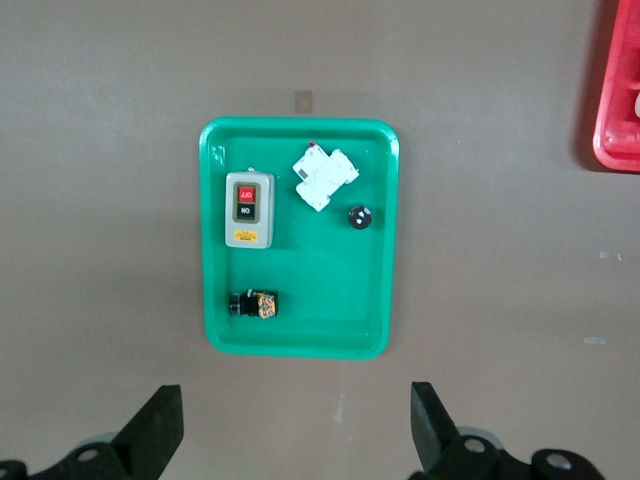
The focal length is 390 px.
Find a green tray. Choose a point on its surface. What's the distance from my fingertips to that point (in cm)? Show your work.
Where the fingertips would meet: pixel (298, 390), depth ~ 16.4 cm
Green tray: pixel (330, 269), depth ~ 56.2 cm
Forward = object depth - fingertip depth = 56.2 - 16.4 = 39.8 cm
Right of the fingertips ~ 2.1 cm
Down from the fingertips ~ -2.6 cm
Distance = sqrt(forward**2 + right**2 + down**2) = sqrt(39.8**2 + 2.1**2 + (-2.6)**2) = 39.9 cm
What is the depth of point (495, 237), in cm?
54.2
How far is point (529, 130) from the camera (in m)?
0.514
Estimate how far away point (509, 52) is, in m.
0.498
